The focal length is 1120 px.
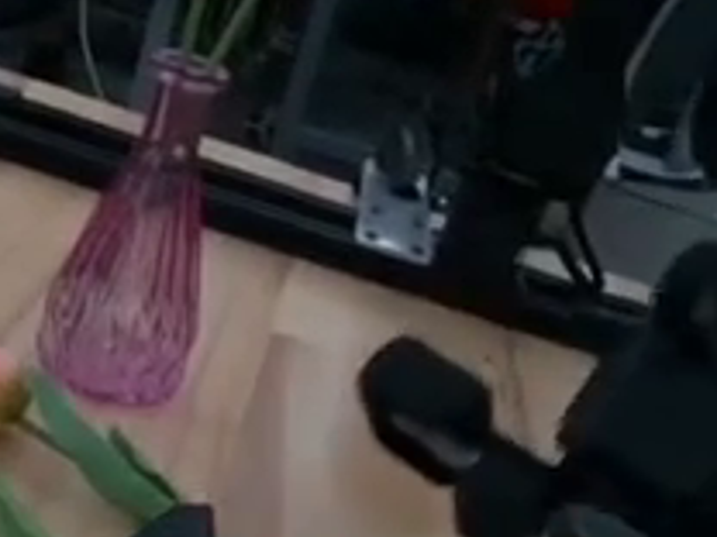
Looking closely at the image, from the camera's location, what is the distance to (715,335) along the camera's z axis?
1.094ft

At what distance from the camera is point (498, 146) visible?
2.221 ft

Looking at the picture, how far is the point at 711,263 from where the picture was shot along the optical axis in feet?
1.149

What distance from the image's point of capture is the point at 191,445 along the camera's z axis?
47.2 cm

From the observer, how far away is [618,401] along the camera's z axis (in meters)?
0.329

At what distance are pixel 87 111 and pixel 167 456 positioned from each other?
1.411ft

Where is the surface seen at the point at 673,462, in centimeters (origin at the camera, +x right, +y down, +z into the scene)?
(8.9, 5.6, 31.9)

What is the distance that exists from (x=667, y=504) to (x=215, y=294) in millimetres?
349

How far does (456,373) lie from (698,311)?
0.076 m

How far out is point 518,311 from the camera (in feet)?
2.344

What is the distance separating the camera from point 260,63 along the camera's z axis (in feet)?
11.454

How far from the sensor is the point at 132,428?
0.469 m

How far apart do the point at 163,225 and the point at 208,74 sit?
2.57 inches

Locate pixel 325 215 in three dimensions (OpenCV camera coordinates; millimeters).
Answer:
(-23, -34, 753)

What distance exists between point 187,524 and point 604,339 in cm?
64.4

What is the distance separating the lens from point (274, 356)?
57.3 centimetres

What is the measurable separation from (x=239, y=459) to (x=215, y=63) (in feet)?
0.546

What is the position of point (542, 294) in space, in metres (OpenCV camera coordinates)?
(0.118, 0.018, 0.731)
